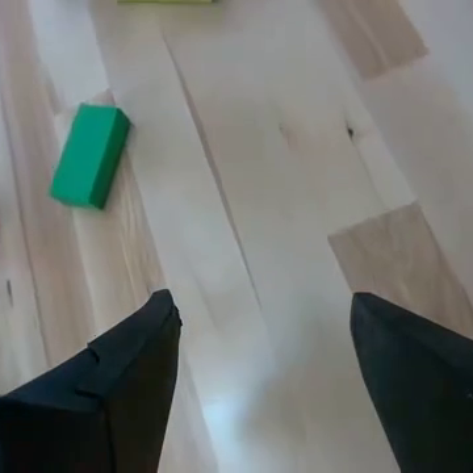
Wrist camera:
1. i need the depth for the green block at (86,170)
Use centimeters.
24.4
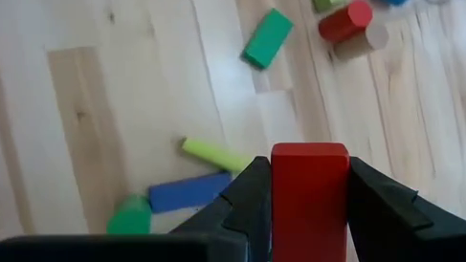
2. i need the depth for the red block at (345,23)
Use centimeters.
32.3
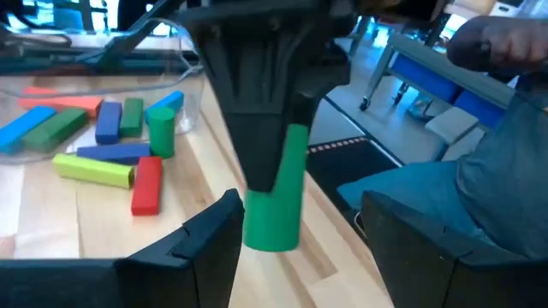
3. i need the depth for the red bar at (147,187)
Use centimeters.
29.2
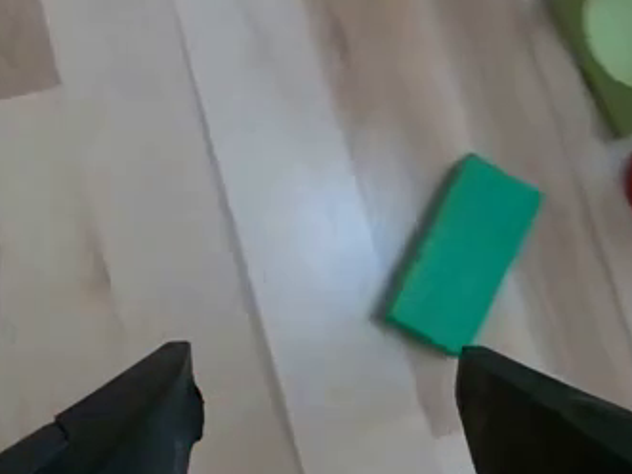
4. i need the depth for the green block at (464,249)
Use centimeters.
19.6
